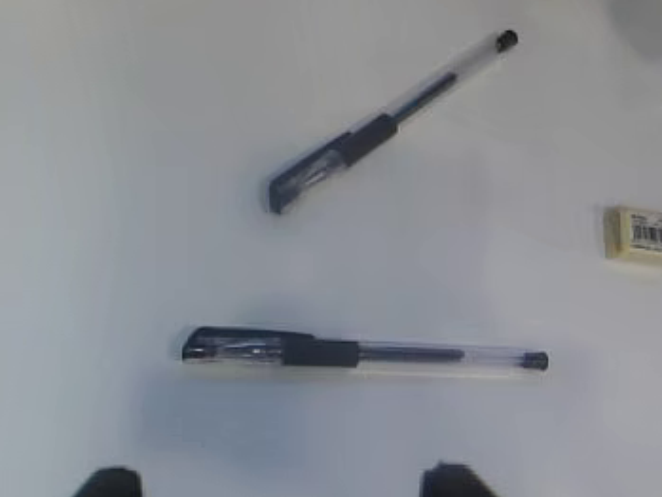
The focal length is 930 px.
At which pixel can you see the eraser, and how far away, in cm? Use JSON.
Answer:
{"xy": [643, 232], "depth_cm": 41.6}

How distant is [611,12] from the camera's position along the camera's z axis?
469 mm

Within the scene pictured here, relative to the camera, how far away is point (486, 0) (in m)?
0.443

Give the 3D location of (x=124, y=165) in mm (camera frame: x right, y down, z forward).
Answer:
(-79, -31, 352)

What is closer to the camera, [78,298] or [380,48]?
[78,298]

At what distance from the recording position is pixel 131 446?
31.8 cm

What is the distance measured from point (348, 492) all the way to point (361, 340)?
5.8 centimetres

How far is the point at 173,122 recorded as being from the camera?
0.365 metres

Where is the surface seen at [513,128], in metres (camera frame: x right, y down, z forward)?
(0.080, -0.053, 0.424)

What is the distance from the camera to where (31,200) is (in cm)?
33.4

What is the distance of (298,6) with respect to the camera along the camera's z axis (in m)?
0.405

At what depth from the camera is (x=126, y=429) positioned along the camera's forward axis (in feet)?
1.048

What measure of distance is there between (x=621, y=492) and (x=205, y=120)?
8.81 inches

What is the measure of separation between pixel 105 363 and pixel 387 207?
0.439 feet

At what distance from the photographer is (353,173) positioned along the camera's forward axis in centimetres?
38.7

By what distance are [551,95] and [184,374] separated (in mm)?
218

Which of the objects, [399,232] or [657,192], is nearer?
[399,232]

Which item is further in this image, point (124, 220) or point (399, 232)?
point (399, 232)
